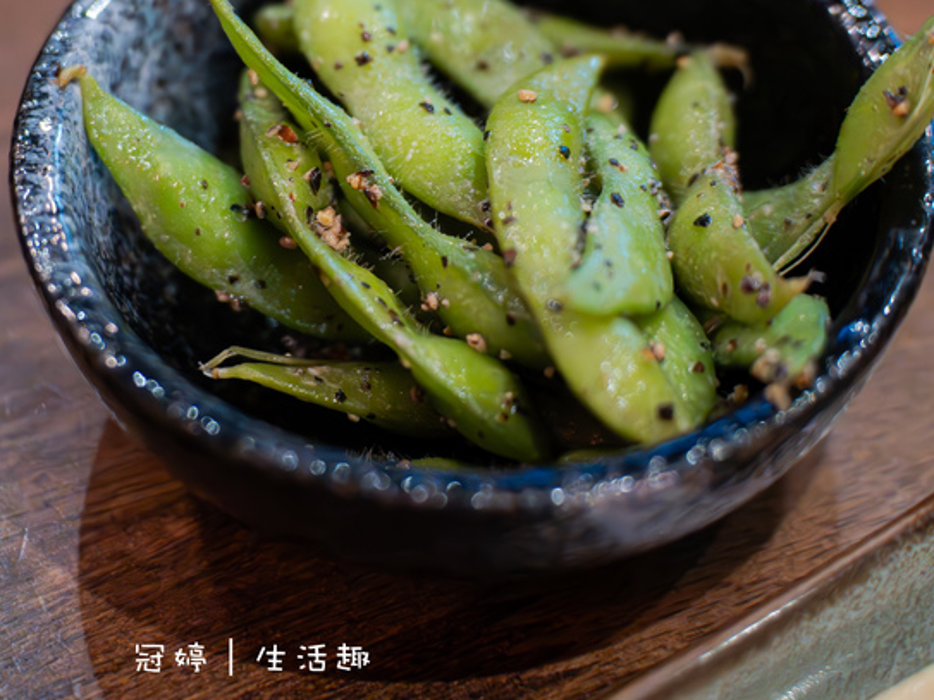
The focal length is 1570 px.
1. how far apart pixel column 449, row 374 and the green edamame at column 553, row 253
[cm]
2 cm
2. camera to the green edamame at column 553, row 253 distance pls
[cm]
19 cm
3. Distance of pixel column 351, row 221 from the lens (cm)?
21 cm
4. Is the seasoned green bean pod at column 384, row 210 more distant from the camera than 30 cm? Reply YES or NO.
NO
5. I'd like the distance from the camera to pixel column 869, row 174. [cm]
20 cm
